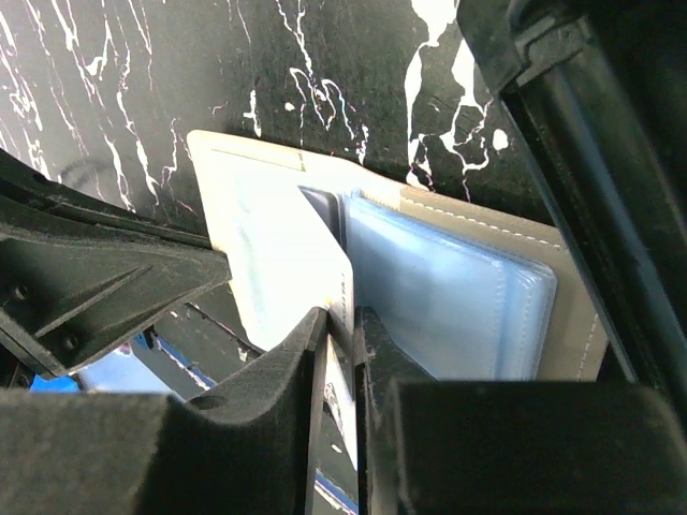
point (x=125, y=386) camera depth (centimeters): 53.0
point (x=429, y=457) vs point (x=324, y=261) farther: point (x=324, y=261)
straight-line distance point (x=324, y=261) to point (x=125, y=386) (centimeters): 46.8
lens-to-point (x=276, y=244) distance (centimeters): 17.7
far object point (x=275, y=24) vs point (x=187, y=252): point (x=187, y=252)
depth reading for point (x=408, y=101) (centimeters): 12.1
